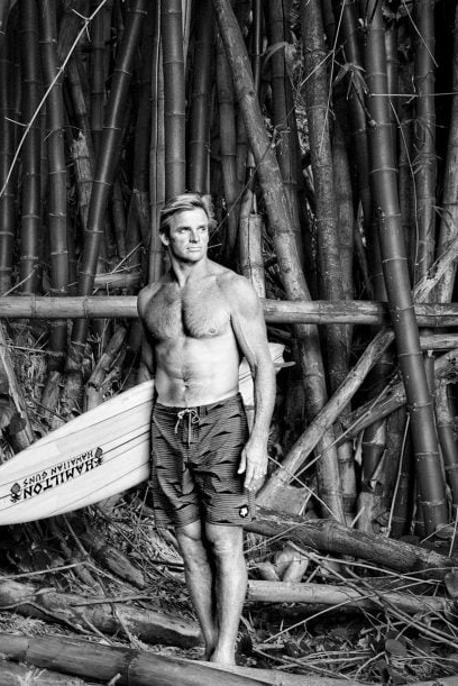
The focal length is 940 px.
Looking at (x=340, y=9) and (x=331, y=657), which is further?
(x=340, y=9)

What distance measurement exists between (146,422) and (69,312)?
756mm

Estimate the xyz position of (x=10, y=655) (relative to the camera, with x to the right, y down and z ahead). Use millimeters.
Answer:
(-620, 886, 2679)

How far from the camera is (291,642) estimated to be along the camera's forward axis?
3.27m

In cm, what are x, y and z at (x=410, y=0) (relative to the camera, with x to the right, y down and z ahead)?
(77, -146, 402)

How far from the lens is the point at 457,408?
13.4ft

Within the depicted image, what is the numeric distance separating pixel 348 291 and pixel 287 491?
0.87 meters

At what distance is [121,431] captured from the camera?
295cm

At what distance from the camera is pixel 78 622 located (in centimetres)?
316

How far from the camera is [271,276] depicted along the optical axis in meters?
4.01

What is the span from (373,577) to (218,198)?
1672 millimetres

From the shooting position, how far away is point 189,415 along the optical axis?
2.74m

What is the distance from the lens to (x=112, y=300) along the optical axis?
346cm

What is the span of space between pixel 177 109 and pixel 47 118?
28.0 inches

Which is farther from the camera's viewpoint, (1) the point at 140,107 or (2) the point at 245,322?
(1) the point at 140,107

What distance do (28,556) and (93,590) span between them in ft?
0.89

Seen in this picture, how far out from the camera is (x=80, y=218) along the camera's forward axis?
13.4ft

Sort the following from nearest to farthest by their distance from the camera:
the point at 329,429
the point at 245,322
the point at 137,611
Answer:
the point at 245,322
the point at 137,611
the point at 329,429

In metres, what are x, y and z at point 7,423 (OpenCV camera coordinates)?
(-0.80, 0.29, 3.38)

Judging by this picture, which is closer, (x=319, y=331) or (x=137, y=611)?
(x=137, y=611)

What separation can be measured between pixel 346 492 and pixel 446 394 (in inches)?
22.7

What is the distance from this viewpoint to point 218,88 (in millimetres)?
3939

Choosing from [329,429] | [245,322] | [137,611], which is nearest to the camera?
[245,322]
